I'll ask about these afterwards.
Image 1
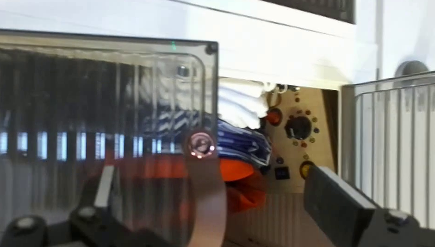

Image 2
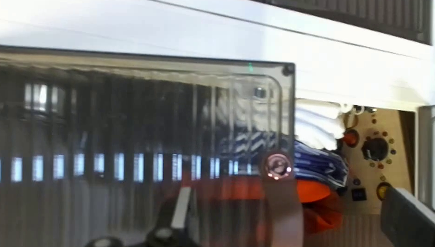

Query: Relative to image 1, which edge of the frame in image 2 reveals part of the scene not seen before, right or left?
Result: Left.
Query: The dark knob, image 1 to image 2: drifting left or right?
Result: Right.
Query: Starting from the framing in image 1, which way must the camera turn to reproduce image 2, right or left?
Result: Left.
